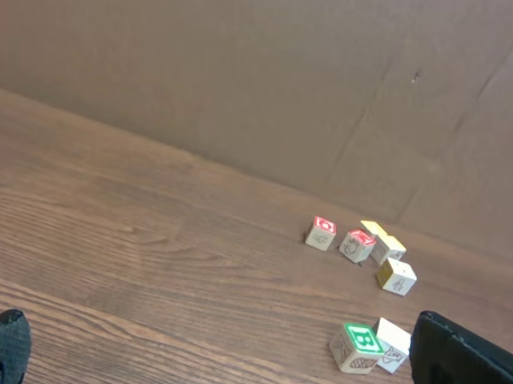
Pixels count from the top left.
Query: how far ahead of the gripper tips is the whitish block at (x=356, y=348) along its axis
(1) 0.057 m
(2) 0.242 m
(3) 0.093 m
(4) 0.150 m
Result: 4
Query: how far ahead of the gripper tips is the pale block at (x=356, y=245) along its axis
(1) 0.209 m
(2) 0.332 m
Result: 2
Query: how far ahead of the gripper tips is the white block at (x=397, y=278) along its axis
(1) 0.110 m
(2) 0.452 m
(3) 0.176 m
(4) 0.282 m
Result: 4
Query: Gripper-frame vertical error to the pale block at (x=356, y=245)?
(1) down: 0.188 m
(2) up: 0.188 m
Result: 1
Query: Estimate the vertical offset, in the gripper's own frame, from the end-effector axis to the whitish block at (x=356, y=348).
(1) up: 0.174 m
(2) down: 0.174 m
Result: 2
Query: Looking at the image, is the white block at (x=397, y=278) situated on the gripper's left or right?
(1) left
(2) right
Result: 2
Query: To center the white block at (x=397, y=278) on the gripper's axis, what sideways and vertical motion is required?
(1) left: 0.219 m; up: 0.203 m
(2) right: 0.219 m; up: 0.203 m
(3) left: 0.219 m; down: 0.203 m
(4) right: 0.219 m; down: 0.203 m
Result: 4
